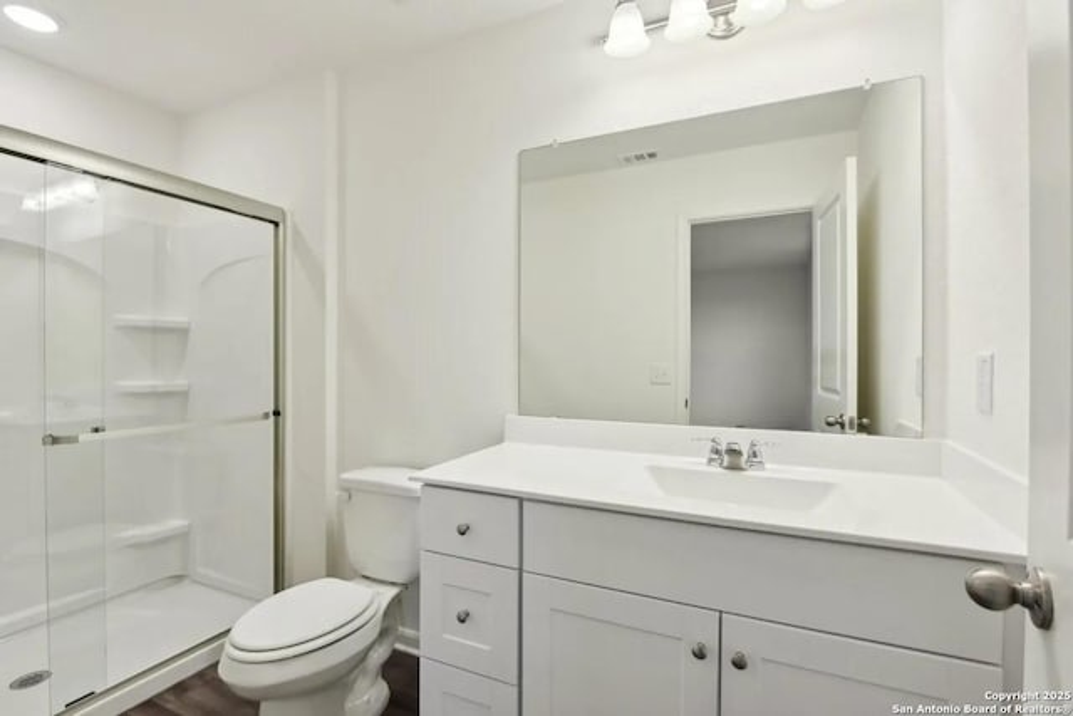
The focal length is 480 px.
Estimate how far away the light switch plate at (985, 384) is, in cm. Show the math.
Opposite edges: (986, 353), (986, 415)
Actual size ≈ 12.8 cm
Size in the image = 415 - 353 = 62 px
Distance from the camera = focal length × actual size / size in the image = 480 × 12.8 / 62 = 99.1 cm
